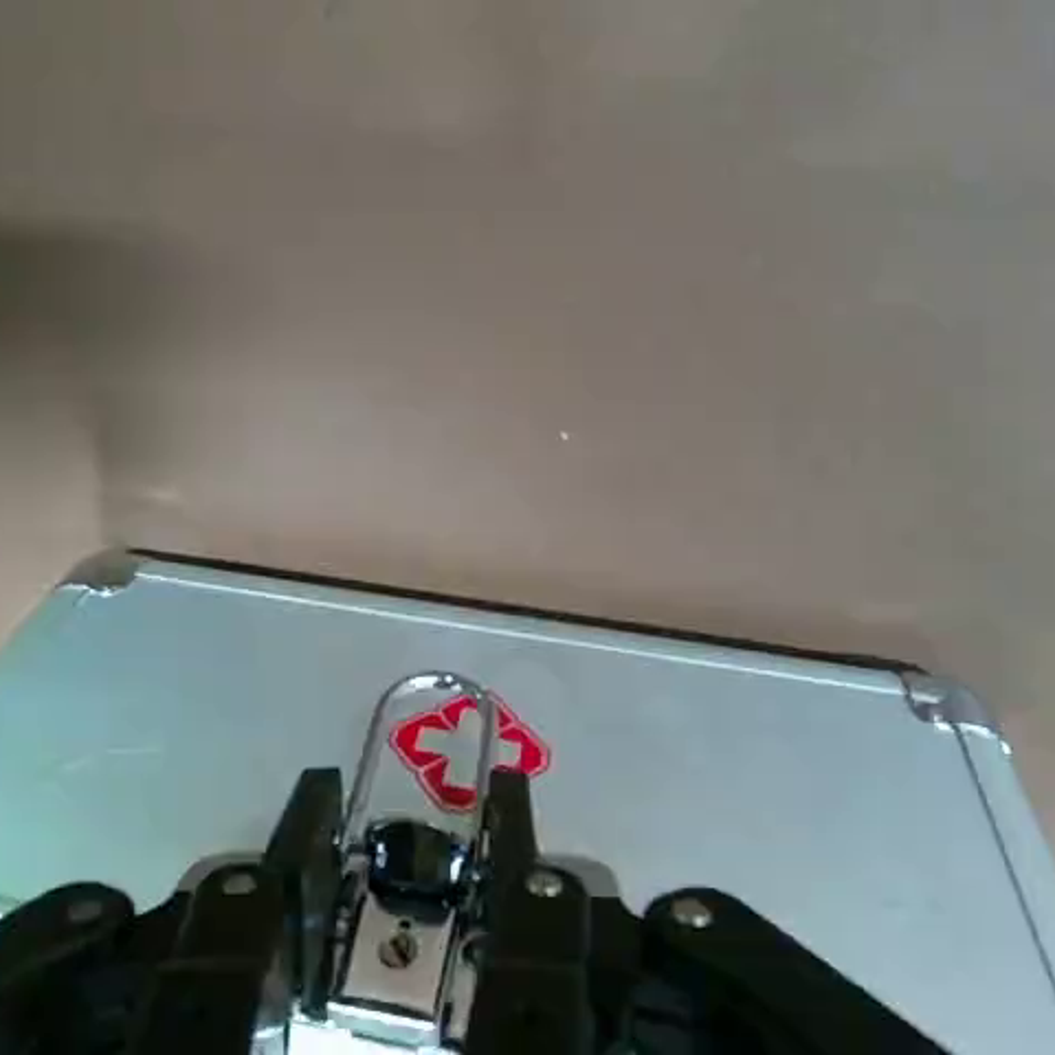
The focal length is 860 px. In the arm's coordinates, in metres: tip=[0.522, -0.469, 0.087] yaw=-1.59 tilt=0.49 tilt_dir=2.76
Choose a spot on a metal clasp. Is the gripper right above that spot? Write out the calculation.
Metal clasp: at (398, 862)
Going straight down, the gripper lands at: (418, 816)
Gap right in the image ≈ 0.000 m
Gap up in the image ≈ 0.004 m
Image right, in the arm's axes = (cos(yaw), sin(yaw)) = (cos(-1.59), sin(-1.59)) = (-0.019, -1.000)
Image up, in the arm's axes = (-sin(yaw), cos(yaw)) = (1.000, -0.019)
Move = gap right × image right + gap up × image up = 0.000 × (-0.019, -1.000) + 0.004 × (1.000, -0.019) = (0.004, 0.000) m
Goal = tip + move = (0.522, -0.469) + (0.004, 0.000) = (0.526, -0.469) m
Distance to move = √(0.004² + 0.000²) = 0.004 m
Lined up (within 0.02 m)? 0.004 < 0.02, so yes
